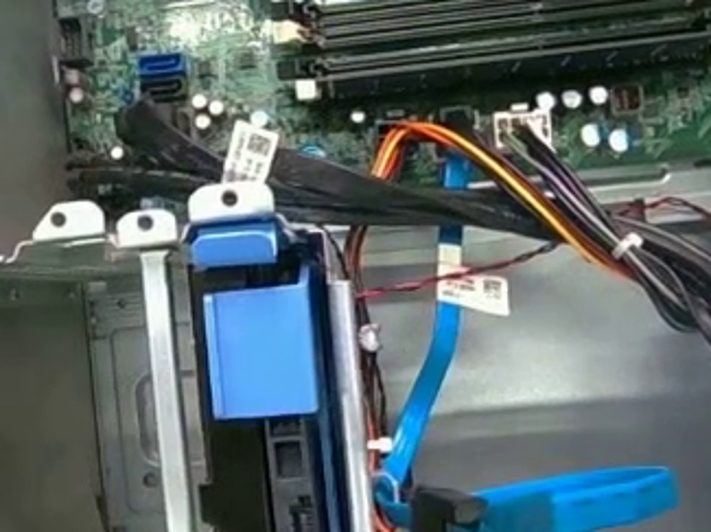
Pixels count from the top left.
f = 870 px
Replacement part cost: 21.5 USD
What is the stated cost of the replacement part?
21.5 USD
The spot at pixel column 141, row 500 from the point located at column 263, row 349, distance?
Around 181mm.
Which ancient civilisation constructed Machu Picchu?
The Inca civilisation
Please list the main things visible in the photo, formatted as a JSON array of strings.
["green circuit board", "memory slots", "flat blue cable", "black cables", "orange and yellow wires", "red wires", "blue plastic bracket", "white labels", "metal case"]
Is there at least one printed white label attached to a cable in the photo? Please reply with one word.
Yes
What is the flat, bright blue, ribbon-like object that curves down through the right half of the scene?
A flat blue cable
